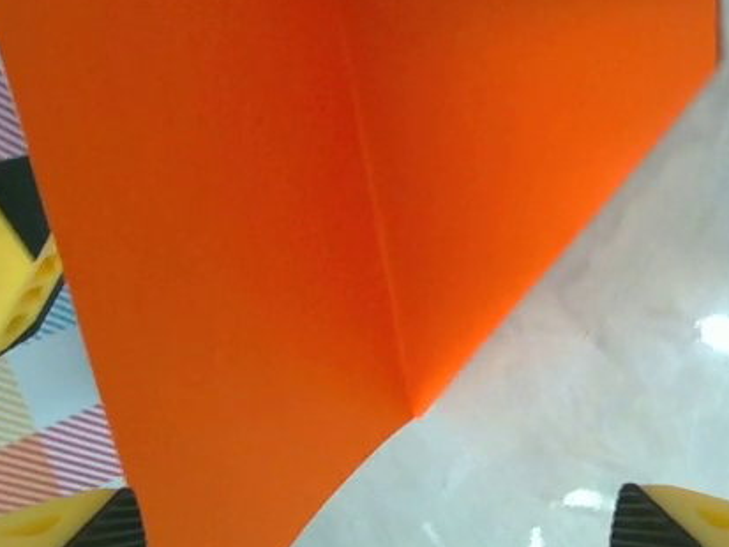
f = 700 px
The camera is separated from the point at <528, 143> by 141 millimetres.
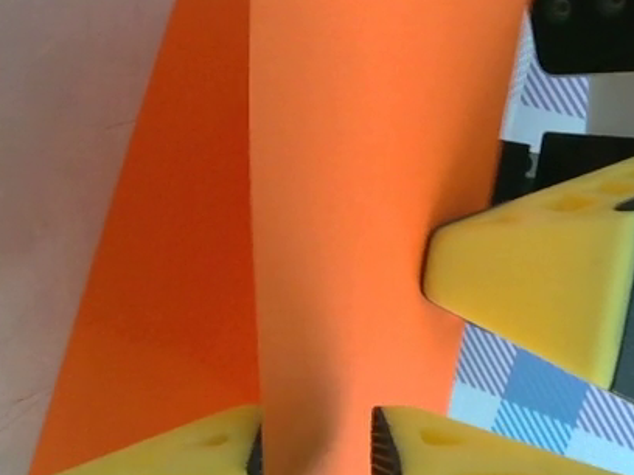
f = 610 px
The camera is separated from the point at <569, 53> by 180 millimetres.
